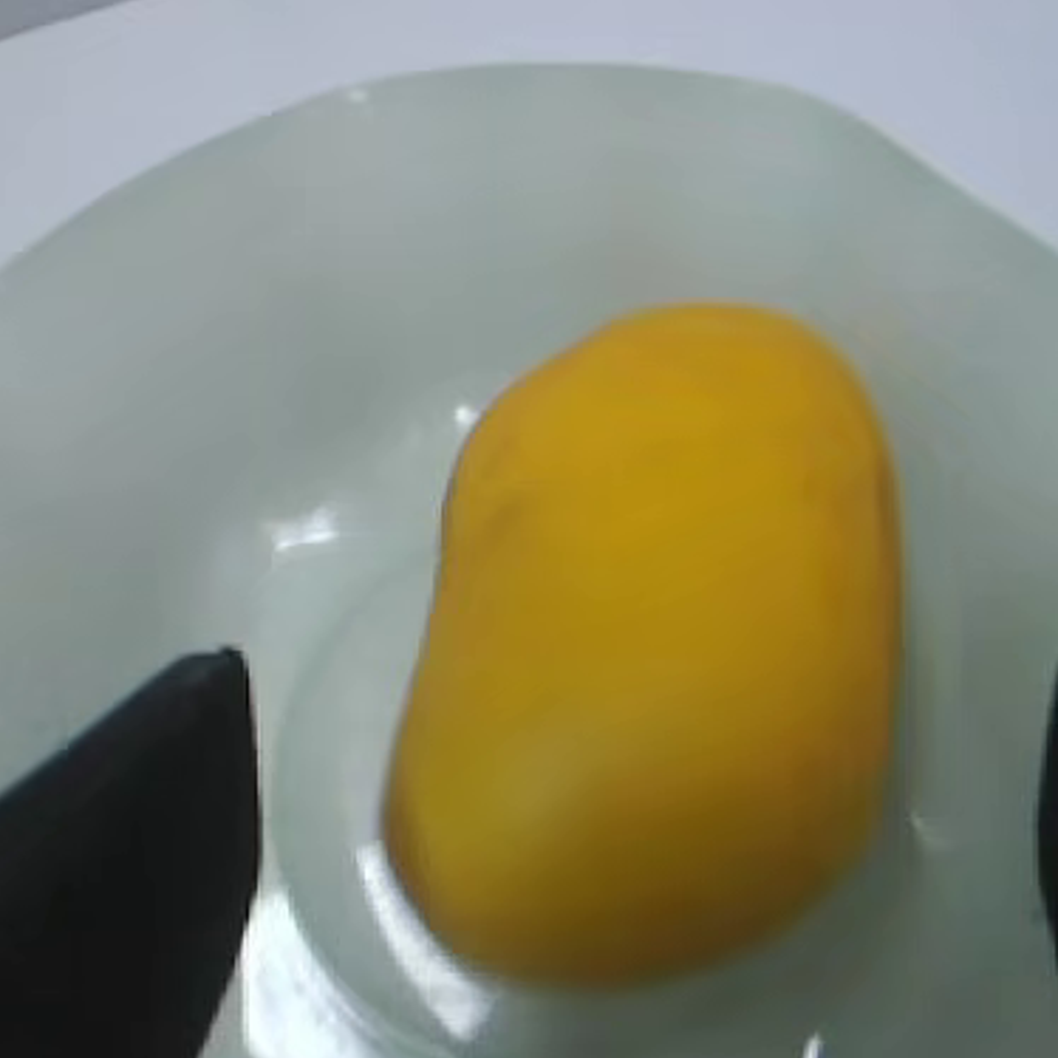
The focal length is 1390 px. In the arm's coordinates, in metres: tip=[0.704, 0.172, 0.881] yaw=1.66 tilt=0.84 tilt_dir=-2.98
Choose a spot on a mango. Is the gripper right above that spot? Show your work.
Mango: pixel (654, 635)
Where the gripper would land: (672, 884)
Gap right in the picture ~ -0.001 m
Gap up in the picture ~ 0.028 m
Picture right, in the arm's axes = (cos(yaw), sin(yaw)) = (cos(1.66), sin(1.66)) = (-0.089, 0.996)
Picture up, in the arm's axes = (-sin(yaw), cos(yaw)) = (-0.996, -0.089)
Move = gap right * picture right + gap up * picture up = -0.001 * (-0.089, 0.996) + 0.028 * (-0.996, -0.089) = (-0.028, -0.003) m
Goal = tip + move = (0.704, 0.172) + (-0.028, -0.003) = (0.676, 0.169) m
Distance to move = sqrt((-0.028)**2 + (-0.003)**2) = 0.028 m
Lined up (within 0.02 m)? 0.028 >= 0.02, so no
